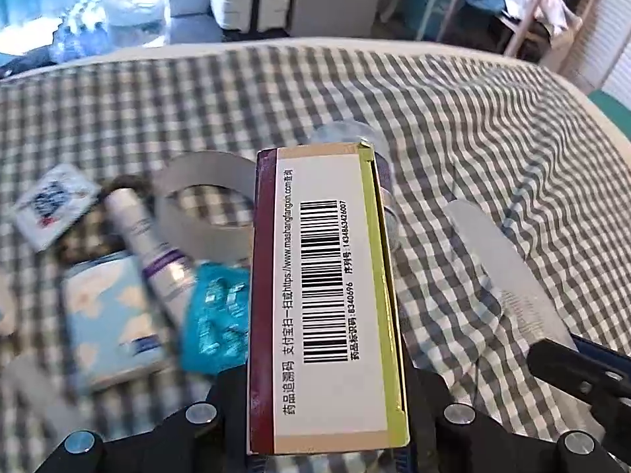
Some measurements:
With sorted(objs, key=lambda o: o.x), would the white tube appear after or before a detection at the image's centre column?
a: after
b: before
b

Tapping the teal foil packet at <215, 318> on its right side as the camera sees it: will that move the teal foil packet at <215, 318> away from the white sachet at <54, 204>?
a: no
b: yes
a

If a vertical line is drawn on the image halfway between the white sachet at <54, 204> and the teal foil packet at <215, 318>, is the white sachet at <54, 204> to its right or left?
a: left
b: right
a

